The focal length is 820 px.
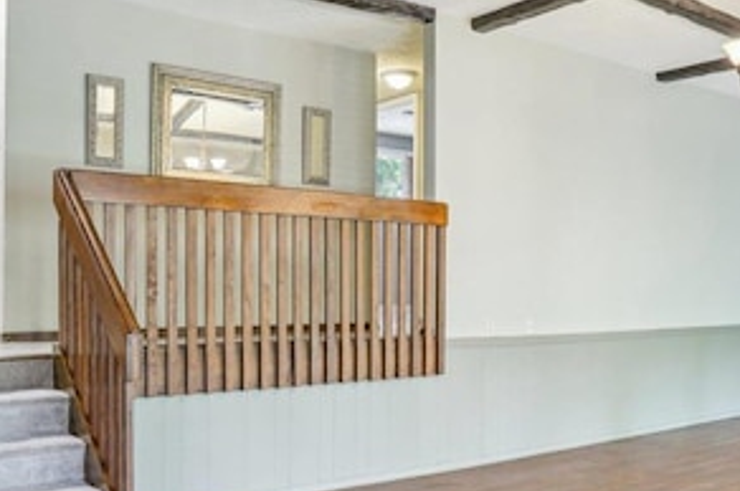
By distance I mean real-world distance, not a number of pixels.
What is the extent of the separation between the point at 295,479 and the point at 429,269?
1590 mm

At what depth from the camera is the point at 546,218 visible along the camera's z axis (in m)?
6.20

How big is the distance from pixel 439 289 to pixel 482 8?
1.91 meters

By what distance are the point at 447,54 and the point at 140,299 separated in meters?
2.70

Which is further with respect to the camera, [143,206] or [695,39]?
[695,39]

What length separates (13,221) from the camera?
5.01m

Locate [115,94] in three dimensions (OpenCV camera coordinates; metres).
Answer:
(-1.62, -0.95, 5.35)

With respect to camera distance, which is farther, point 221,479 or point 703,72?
point 703,72

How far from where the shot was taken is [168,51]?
557 centimetres

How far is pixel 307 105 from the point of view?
20.3 feet

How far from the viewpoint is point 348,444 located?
5069 millimetres

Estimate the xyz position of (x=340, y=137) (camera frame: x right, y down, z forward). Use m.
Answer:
(-0.21, -0.81, 6.32)

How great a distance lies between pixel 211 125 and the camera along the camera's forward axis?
227 inches

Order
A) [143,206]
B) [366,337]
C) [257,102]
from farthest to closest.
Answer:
[257,102] > [366,337] > [143,206]

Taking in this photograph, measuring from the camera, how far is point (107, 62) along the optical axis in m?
5.34

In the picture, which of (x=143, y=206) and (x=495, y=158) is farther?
(x=495, y=158)

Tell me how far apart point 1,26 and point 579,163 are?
416cm

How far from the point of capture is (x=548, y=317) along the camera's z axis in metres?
6.21

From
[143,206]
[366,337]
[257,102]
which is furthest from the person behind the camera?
[257,102]

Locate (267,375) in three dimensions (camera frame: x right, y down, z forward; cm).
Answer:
(-57, 74, 458)

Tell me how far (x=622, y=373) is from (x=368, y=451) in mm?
2643

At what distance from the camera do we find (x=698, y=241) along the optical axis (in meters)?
7.47

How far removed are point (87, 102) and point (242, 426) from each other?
2.27m
